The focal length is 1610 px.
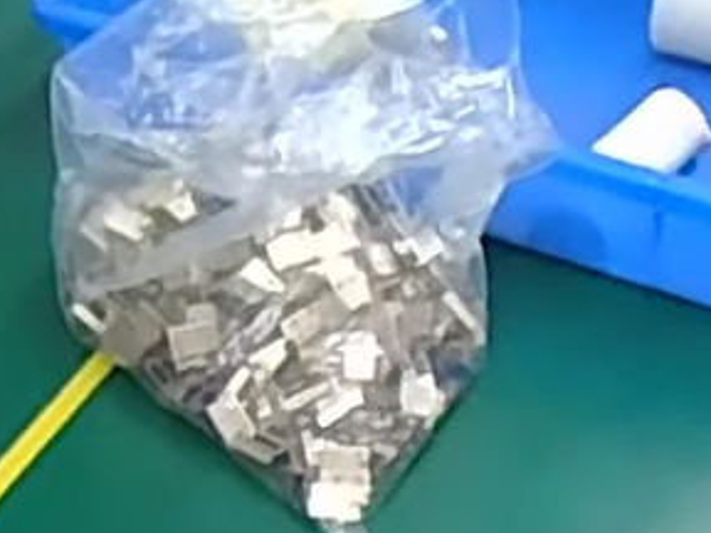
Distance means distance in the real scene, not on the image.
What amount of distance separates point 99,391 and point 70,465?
0.03 metres

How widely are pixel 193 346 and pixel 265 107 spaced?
9.3 centimetres

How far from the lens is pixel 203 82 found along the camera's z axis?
593mm

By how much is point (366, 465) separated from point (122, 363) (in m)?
0.11

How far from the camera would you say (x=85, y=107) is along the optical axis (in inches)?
24.21

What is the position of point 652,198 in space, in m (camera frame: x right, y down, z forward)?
(0.116, -0.026, 0.630)

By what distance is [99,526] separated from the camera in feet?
1.94

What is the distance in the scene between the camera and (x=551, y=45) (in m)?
0.81

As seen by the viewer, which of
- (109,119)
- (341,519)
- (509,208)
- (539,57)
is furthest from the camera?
(539,57)

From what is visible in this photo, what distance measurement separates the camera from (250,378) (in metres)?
0.59

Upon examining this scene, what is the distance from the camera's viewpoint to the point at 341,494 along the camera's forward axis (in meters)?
0.56

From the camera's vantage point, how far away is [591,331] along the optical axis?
667 mm

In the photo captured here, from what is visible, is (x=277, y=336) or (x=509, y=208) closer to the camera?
(x=277, y=336)

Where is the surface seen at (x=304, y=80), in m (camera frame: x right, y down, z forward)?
(-0.019, -0.069, 0.599)

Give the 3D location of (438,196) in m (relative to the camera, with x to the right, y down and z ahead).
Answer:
(0.029, -0.025, 0.567)

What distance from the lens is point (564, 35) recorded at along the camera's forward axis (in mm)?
811

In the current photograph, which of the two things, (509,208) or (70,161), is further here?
(509,208)

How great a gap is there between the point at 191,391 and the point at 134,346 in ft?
0.10

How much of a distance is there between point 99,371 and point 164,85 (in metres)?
0.11

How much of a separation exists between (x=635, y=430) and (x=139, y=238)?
0.696 feet

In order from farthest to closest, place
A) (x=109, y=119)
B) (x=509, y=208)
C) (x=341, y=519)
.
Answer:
(x=509, y=208), (x=109, y=119), (x=341, y=519)

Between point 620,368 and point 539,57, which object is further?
point 539,57

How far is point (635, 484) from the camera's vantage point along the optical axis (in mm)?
627
